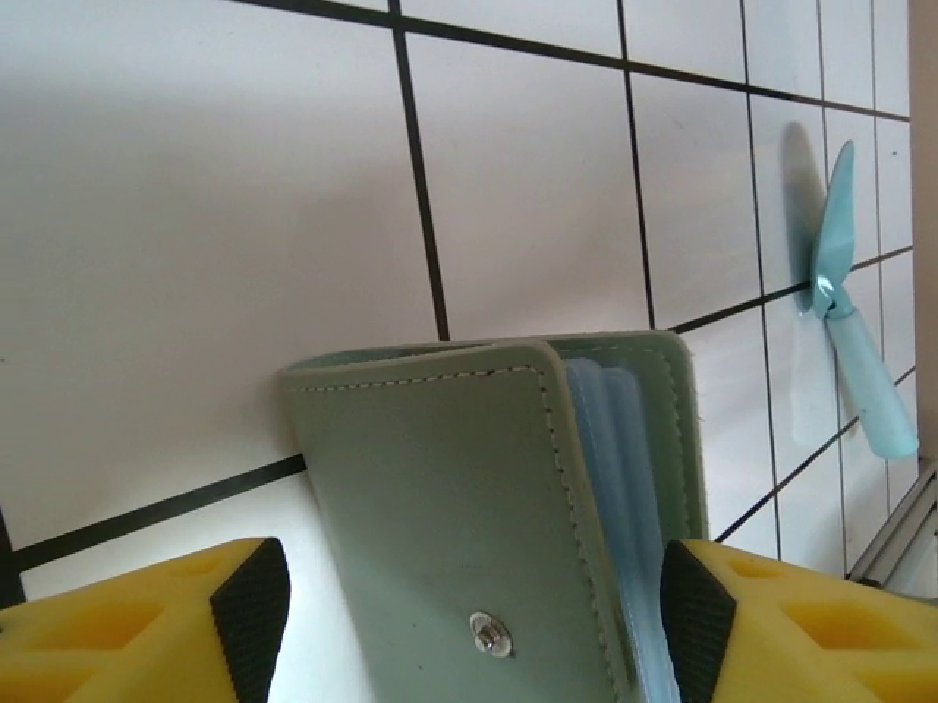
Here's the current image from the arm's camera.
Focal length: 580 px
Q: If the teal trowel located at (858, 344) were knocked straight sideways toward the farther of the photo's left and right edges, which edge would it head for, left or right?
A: left
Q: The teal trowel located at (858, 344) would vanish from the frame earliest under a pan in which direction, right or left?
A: left
